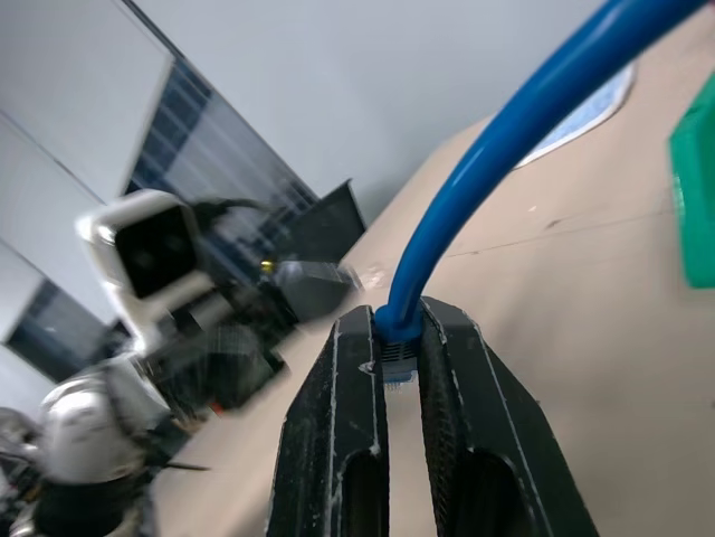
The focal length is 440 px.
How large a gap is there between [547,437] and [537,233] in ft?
1.028

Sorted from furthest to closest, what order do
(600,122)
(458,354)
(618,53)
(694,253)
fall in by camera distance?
(600,122) > (694,253) > (458,354) > (618,53)

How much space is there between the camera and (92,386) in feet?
0.847

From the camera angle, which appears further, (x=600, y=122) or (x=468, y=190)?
(x=600, y=122)

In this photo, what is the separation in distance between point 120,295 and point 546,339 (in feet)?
0.742

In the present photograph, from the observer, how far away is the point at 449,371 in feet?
0.225

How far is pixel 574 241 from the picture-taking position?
30.4cm

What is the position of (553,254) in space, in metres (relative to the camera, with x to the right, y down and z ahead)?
(0.142, -0.010, 0.310)

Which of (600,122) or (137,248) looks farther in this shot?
(600,122)

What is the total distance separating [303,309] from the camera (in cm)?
20.2

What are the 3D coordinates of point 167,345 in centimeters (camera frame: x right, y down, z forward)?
(-8.4, 3.5, 19.9)

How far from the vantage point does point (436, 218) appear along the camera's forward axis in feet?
0.219

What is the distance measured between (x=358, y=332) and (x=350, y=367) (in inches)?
0.42

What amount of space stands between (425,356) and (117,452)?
0.250 meters

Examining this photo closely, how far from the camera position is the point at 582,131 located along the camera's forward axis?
42.5cm

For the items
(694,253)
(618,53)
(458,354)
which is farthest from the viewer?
(694,253)

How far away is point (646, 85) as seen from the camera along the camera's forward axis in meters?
0.403

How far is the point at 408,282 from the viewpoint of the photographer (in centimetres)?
7.6

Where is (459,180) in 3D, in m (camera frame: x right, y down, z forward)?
(0.016, -0.013, 0.064)

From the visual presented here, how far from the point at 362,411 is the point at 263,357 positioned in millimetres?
152

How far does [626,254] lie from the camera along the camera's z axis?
0.841ft

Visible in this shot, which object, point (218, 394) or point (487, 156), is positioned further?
point (218, 394)
